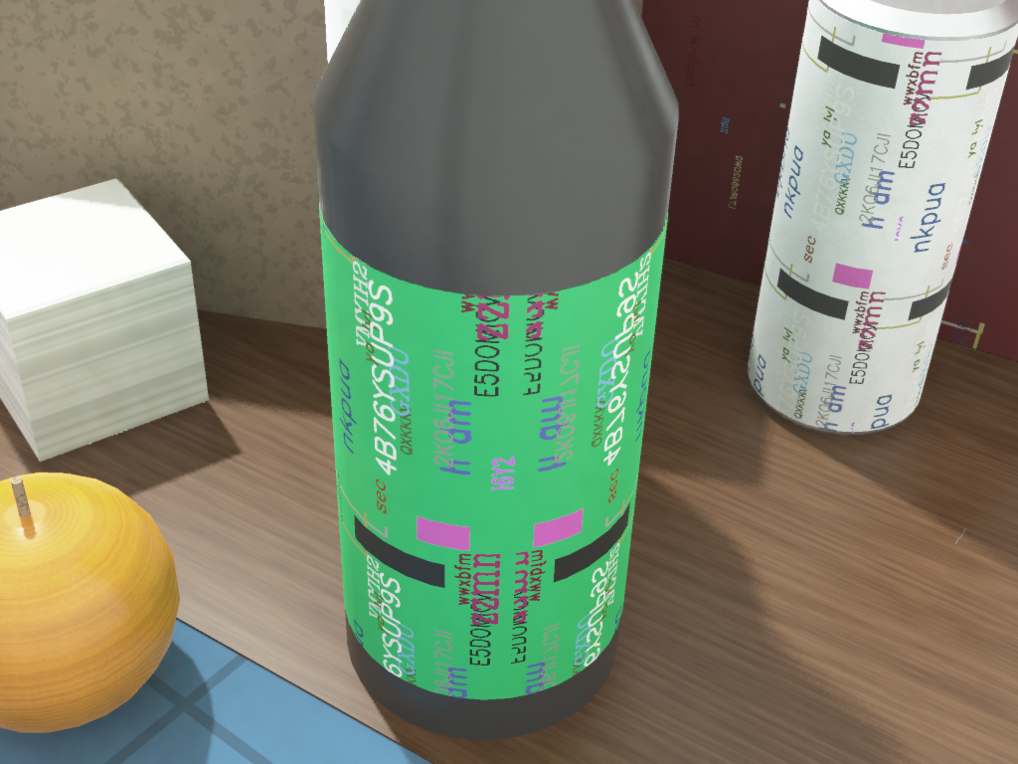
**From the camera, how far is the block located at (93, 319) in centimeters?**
39 cm.

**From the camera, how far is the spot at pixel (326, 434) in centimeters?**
42 cm.

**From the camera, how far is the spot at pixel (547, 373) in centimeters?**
27 cm.

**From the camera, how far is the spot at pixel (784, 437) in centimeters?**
43 cm.

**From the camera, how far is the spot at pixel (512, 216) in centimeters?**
25 cm.

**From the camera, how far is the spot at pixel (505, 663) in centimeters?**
32 cm.

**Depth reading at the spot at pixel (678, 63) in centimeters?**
46 cm.

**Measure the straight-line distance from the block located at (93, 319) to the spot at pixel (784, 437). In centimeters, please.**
20 cm.

